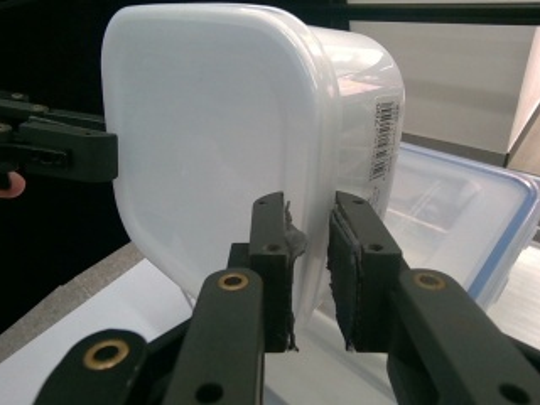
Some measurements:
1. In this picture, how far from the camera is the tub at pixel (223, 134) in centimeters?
14 cm
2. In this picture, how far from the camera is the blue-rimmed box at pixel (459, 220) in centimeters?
20 cm
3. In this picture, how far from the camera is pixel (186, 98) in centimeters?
15 cm
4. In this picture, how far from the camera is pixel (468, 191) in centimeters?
22 cm
